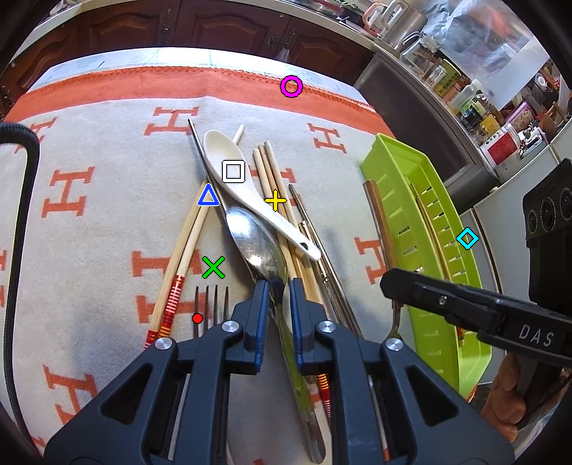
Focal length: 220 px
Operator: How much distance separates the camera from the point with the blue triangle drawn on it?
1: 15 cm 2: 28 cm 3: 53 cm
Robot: 1
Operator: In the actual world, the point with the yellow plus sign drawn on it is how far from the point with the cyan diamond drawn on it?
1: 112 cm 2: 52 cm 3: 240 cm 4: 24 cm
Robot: 4
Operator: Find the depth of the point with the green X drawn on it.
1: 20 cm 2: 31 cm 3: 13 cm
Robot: 3
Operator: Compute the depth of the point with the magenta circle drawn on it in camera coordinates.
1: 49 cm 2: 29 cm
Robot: 2
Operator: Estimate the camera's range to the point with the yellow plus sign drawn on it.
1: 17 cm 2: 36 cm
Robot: 1
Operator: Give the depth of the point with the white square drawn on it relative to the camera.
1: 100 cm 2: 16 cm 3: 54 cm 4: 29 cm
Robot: 2
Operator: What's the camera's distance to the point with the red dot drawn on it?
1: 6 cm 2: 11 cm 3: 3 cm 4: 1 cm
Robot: 2
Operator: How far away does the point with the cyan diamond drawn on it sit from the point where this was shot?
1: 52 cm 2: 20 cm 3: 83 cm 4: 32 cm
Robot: 2
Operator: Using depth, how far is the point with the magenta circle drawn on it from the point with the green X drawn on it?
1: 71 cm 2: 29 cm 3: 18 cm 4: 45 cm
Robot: 2
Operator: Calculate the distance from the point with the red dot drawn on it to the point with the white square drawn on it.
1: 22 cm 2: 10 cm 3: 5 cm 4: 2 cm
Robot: 2
